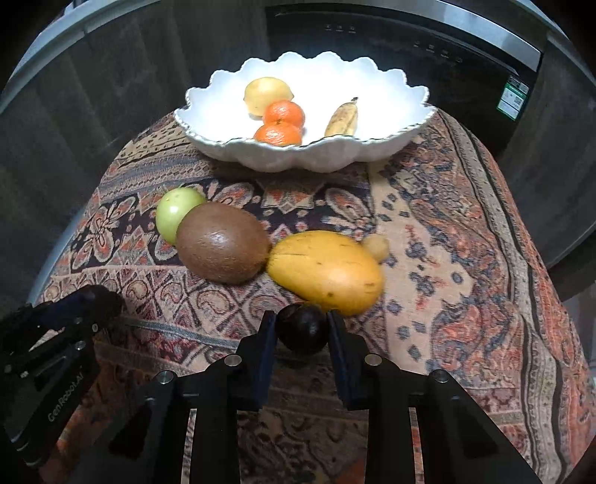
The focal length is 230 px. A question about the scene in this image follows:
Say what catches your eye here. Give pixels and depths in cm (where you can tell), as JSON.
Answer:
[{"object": "appliance", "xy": [409, 40]}, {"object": "small tan fruit", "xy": [376, 247], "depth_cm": 15.1}, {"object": "small banana", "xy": [343, 117], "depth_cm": 20.4}, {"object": "brown oval fruit", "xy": [223, 242], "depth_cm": 12.7}, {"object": "green apple", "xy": [174, 216], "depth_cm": 15.1}, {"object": "yellow fruit", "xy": [266, 95], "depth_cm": 22.1}]

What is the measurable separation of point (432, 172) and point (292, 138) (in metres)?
0.15

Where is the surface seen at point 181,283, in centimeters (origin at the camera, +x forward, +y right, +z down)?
(16.0, -9.3, 2.1)

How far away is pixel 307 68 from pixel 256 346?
0.37m

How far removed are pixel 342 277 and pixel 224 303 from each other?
0.275 feet

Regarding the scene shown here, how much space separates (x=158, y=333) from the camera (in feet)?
0.46

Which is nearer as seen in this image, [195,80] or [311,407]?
[311,407]

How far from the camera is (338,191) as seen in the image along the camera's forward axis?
0.20 m

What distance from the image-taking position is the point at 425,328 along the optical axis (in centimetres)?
13.5

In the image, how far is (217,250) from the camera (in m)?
0.13

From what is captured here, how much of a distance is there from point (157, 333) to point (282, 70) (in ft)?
1.23

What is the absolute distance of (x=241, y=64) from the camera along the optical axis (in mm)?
419

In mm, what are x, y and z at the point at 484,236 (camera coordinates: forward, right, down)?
(162, 170, -18)

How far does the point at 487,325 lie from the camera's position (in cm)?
12.8

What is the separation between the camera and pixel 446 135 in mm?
242

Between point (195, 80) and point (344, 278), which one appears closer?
point (344, 278)

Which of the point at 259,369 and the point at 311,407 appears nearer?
the point at 259,369

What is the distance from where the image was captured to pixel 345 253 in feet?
0.43
